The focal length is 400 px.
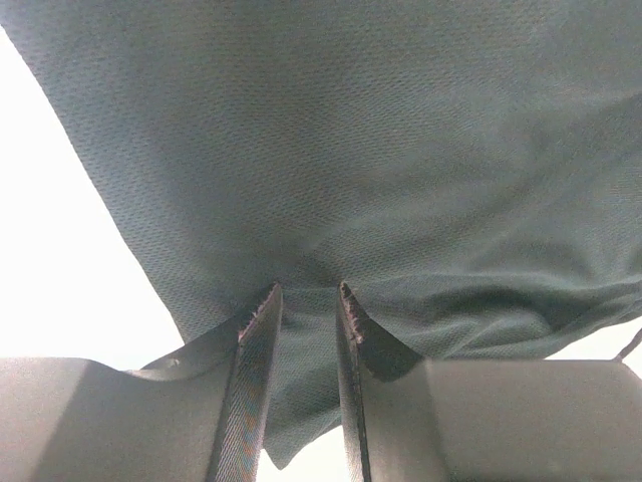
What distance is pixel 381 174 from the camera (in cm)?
12.3

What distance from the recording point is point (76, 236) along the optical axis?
0.11m

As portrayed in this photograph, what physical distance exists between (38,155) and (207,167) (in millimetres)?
38

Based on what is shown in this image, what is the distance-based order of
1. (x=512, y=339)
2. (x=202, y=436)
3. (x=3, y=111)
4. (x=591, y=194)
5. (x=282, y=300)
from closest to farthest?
(x=202, y=436) < (x=3, y=111) < (x=282, y=300) < (x=591, y=194) < (x=512, y=339)

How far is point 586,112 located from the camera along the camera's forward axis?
0.14 m

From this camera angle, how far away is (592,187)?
6.78 inches

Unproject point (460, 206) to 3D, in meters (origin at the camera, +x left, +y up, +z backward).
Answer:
(-0.053, 0.014, -0.148)

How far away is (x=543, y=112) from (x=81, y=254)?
155mm

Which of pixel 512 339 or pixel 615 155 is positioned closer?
pixel 615 155

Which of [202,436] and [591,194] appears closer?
[202,436]

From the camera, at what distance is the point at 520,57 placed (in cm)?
11.4

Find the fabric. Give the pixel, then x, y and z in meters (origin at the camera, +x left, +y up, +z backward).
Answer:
(401,151), at (-0.025, 0.029, -0.121)

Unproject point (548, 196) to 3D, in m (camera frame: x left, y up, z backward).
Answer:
(-0.095, 0.020, -0.164)

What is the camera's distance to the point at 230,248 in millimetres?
121

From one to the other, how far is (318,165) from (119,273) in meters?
0.07

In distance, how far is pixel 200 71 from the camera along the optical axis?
0.09 metres

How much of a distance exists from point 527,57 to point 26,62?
0.417ft

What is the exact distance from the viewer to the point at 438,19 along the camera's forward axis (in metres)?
0.10
